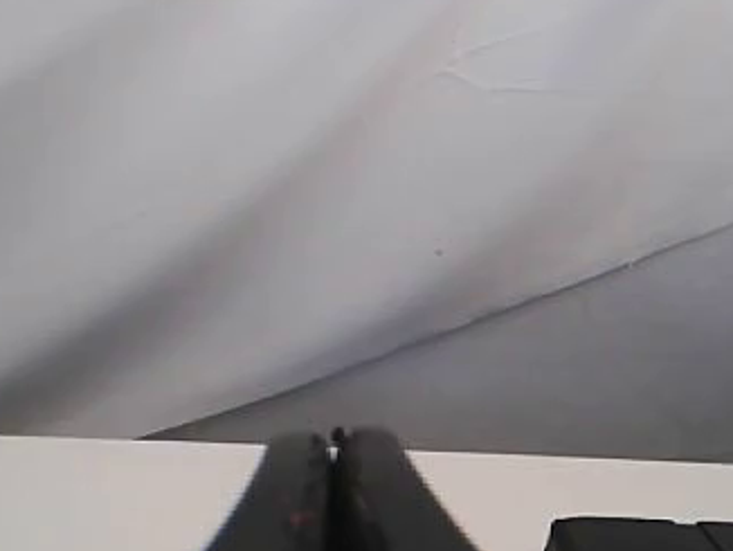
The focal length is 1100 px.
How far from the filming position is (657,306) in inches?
39.26

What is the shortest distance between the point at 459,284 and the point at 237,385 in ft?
0.692

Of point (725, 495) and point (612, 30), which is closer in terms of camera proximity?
point (725, 495)

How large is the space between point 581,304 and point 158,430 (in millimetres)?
386

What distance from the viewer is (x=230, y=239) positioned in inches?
35.67

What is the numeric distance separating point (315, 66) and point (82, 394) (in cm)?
33.9

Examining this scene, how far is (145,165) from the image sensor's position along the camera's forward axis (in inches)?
34.49

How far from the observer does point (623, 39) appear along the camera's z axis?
0.915 m

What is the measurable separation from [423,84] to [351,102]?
0.198 ft

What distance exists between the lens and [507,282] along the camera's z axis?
3.161ft

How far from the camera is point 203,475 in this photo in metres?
0.677

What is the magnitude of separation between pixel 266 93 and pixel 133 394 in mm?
281

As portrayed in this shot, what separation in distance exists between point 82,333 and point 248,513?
84.7 cm

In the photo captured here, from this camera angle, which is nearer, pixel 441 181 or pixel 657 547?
pixel 657 547

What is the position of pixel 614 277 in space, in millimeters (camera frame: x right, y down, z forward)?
(217, 2, 980)

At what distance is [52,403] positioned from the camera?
93.0 cm

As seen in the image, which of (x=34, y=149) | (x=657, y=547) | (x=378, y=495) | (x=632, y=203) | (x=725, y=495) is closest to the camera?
(x=378, y=495)

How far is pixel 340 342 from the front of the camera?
37.59 inches

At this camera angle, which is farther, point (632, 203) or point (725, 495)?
point (632, 203)

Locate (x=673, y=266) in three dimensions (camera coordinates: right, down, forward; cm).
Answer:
(26.9, -0.8, 98.6)

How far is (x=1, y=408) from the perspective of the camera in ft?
3.029

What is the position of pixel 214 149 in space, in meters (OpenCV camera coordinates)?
(-0.122, -0.101, 0.881)

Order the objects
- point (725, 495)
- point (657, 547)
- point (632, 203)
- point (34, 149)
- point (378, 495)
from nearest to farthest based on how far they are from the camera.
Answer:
point (378, 495) < point (657, 547) < point (725, 495) < point (34, 149) < point (632, 203)
